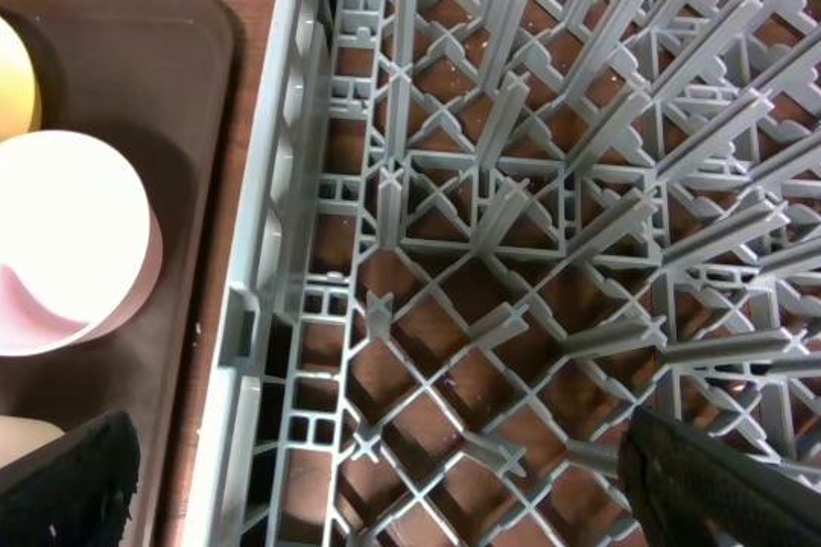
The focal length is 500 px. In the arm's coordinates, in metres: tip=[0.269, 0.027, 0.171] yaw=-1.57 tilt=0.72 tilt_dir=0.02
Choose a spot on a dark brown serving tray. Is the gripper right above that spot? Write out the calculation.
Dark brown serving tray: pixel (129, 55)
Spot straight below the gripper: (377, 433)
Error right in the image ≈ -0.167 m
Error up in the image ≈ 0.239 m
Image right, in the arm's axes = (cos(yaw), sin(yaw)) = (cos(-1.57), sin(-1.57)) = (0.001, -1.000)
Image up, in the arm's axes = (-sin(yaw), cos(yaw)) = (1.000, 0.001)
Move = error right × image right + error up × image up = -0.167 × (0.001, -1.000) + 0.239 × (1.000, 0.001) = (0.239, 0.167) m
Goal = tip + move = (0.269, 0.027) + (0.239, 0.167) = (0.508, 0.194) m
Length of the move = √(0.239² + 0.167²) = 0.292 m
Lined up (within 0.02 m)? 0.292 ≥ 0.02, so no
